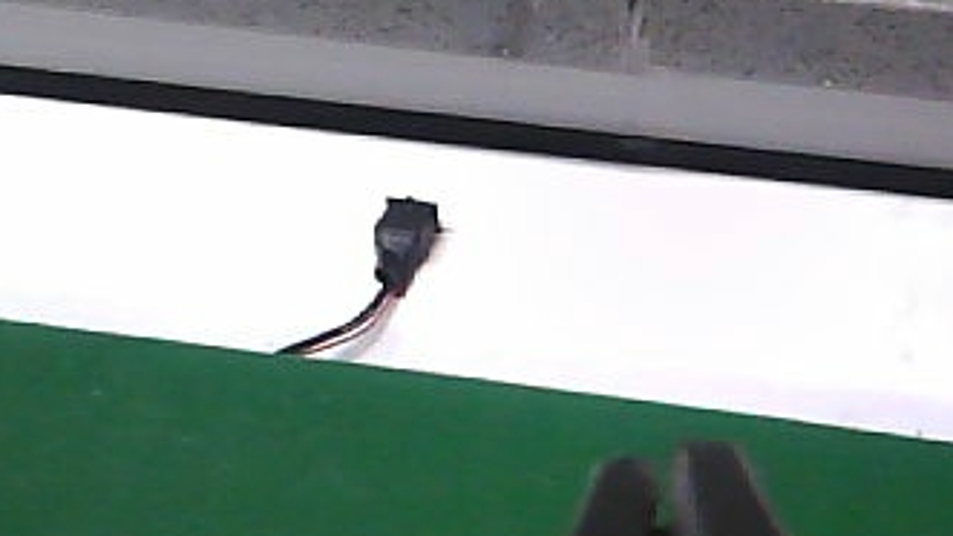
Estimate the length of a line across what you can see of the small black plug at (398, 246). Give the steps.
Actual size ~ 3.5 cm
Opposite edges: (383, 283), (419, 201)
Size in pixels = sqrt((419 - 383)**2 + (283 - 201)**2) = 90 px
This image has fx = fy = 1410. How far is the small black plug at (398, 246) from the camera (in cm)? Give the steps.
Distance = focal length * actual size / size in pixels = 1410 * 3.5 / 90 = 54.8 cm
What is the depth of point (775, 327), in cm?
50.7
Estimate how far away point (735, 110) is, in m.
0.554
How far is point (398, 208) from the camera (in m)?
0.540
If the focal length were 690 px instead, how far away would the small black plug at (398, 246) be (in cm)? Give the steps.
Distance = focal length * actual size / size in pixels = 690 * 3.5 / 90 = 26.8 cm
